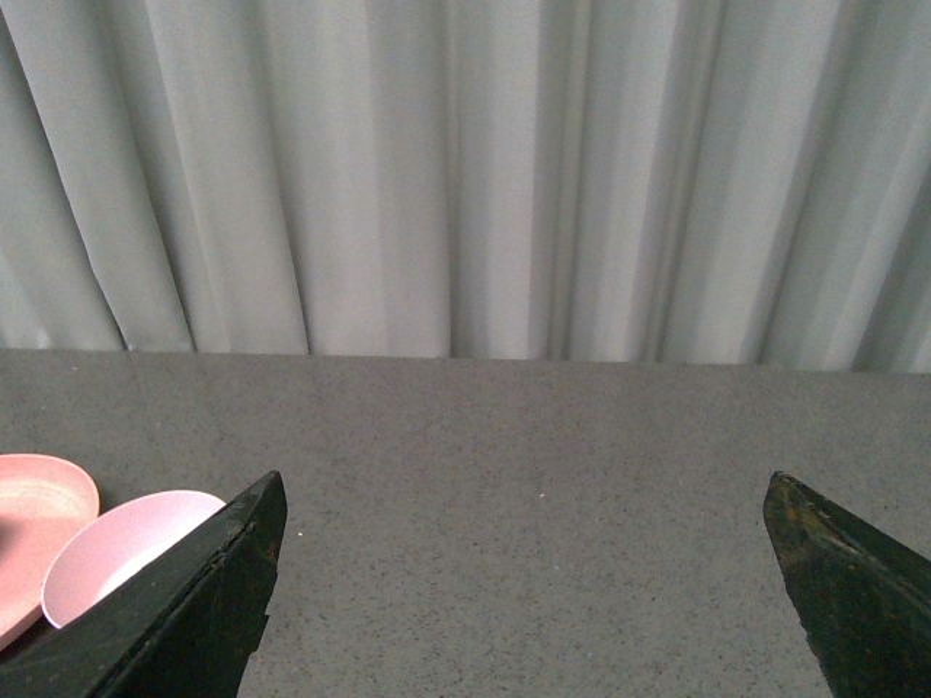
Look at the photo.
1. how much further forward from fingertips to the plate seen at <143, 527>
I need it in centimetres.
23.3
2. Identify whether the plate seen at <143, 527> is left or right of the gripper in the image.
left
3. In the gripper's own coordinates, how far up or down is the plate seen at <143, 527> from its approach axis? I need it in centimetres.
25.8 down
